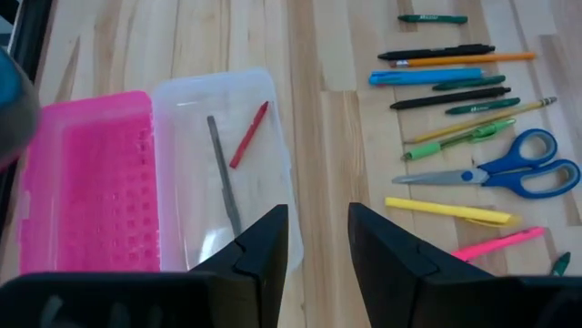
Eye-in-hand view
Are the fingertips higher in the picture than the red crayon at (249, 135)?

No.

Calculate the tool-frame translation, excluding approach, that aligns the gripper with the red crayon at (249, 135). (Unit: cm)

To center the red crayon at (249, 135) on the tool axis, the gripper moves 6.1 cm to the left and 2.6 cm down.

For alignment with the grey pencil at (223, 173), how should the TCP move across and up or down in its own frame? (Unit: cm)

The gripper should go 8.9 cm to the left and 6.4 cm down.

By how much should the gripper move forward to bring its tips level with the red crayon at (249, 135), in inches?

Roughly 9.2 in.

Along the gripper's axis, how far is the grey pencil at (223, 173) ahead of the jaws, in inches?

8.2 in.

